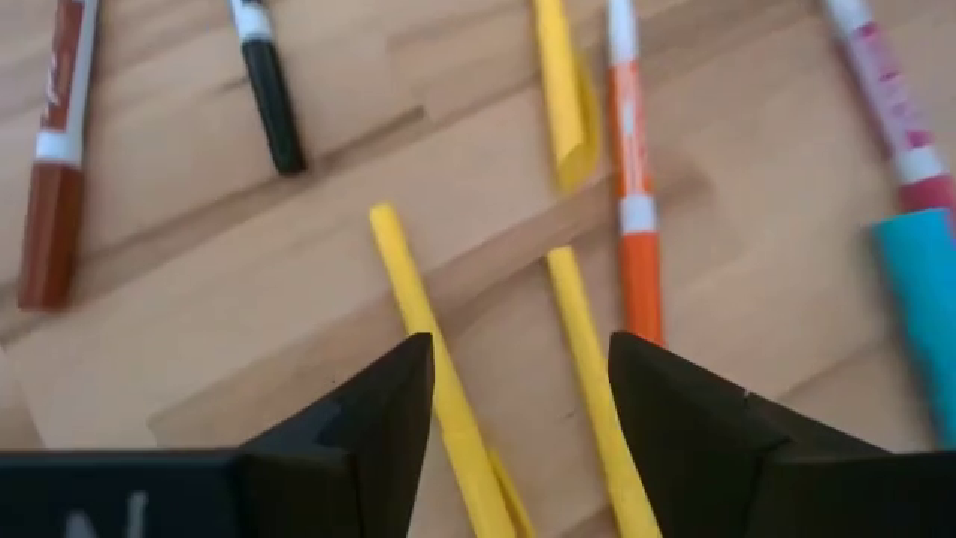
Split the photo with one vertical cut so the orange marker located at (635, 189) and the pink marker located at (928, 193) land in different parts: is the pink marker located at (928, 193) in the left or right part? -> right
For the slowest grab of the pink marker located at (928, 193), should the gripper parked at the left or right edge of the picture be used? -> left
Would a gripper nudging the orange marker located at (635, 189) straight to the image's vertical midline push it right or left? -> left
